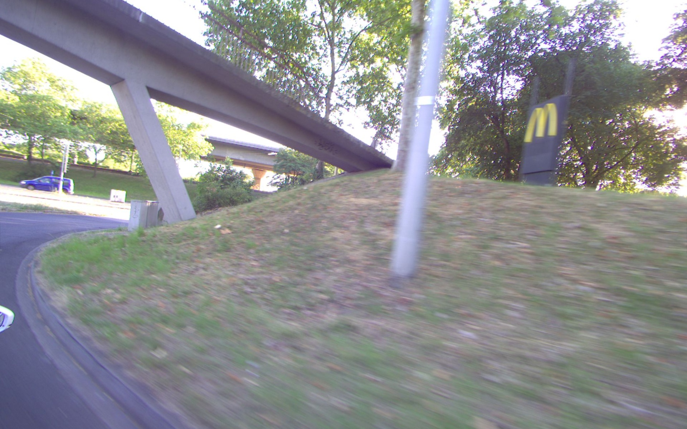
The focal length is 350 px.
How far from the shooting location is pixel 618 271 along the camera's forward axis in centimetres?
481

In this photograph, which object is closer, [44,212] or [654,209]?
[654,209]

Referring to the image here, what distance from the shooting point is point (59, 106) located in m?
50.0

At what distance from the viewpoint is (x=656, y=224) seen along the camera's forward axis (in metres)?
5.90

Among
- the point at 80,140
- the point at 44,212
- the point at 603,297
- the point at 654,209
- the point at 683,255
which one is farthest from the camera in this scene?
the point at 80,140

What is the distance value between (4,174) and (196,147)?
26929mm

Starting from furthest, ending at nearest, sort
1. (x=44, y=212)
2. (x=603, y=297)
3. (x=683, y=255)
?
1. (x=44, y=212)
2. (x=683, y=255)
3. (x=603, y=297)

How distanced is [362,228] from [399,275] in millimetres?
2500

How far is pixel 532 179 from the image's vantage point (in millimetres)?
8630

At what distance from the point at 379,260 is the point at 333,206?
3631mm

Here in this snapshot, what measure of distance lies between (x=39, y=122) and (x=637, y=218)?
229 ft

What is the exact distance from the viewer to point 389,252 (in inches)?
242

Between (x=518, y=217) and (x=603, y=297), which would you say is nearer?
(x=603, y=297)

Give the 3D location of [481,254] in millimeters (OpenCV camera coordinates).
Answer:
(2217, 475, 5753)

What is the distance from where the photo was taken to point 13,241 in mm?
9762

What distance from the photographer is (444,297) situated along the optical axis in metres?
4.67

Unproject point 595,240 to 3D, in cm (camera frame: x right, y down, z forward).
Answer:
(400, 26, 563)

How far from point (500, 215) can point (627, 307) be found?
299 cm

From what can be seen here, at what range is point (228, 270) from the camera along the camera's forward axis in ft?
21.5

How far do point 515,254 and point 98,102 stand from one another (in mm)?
78631

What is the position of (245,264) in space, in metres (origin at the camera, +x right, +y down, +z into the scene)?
(-1.92, 0.75, 6.83)

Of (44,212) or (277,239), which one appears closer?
(277,239)

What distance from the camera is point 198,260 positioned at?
7322 millimetres
